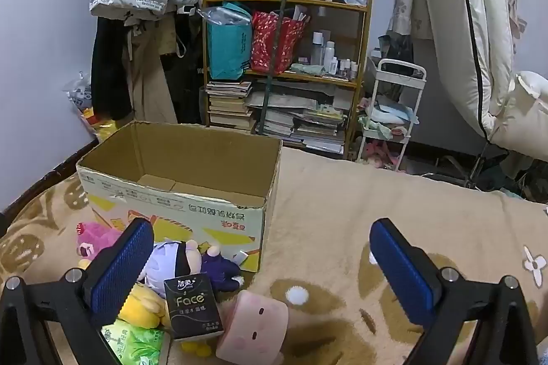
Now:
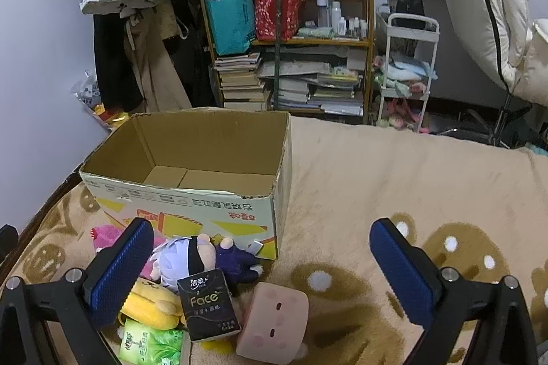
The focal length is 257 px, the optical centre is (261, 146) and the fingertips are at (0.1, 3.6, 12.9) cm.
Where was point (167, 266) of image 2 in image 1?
[153, 267]
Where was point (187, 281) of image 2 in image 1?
[174, 281]
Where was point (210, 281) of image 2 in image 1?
[197, 284]
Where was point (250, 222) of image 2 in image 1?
[240, 232]
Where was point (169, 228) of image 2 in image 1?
[159, 231]
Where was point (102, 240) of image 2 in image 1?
[89, 237]
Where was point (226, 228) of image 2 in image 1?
[215, 237]
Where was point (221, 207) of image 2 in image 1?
[215, 214]
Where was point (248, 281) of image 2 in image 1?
[229, 290]
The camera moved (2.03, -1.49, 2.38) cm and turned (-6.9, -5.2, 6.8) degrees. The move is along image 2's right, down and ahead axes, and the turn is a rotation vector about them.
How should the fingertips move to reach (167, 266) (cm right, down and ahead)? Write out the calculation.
Match in image 1: (153, 267)
Lens distortion: noticeable, but triangulation still works here
With the camera's turn undone = (153, 267) rotated by (6.9, 5.2, -6.8) degrees = (196, 238)
Disparity in x = 196 - 167 = 29 px
Pixels from centre = 196 - 261 = -65 px
Depth = (focal length * move right - pixels from centre * move ahead) / disparity = (257 * 2.03 - (-65) * 2.38) / 29 = (521.71 - (-154.7)) / 29 = 676.41 / 29 = 23.3 cm
Right of the camera: about -9.8 cm
Down from the camera: about 12.5 cm
From the fingertips = (right, down, depth) - fingertips = (-9.8, 12.5, 23.3) - (0.1, 3.6, 12.9) = (-9.9, 8.9, 10.4) cm
Would the fingertips close on that exact spot? no
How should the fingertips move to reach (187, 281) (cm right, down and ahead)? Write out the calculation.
Match in image 1: (174, 281)
Lens distortion: too large to triangulate
Depth by eye: about 21.0 cm
Right of the camera: about -7.0 cm
Down from the camera: about 12.7 cm
From the fingertips = (right, down, depth) - fingertips = (-7.0, 12.7, 21.0) - (0.1, 3.6, 12.9) = (-7.1, 9.1, 8.1) cm
Would the fingertips close on that exact spot? no
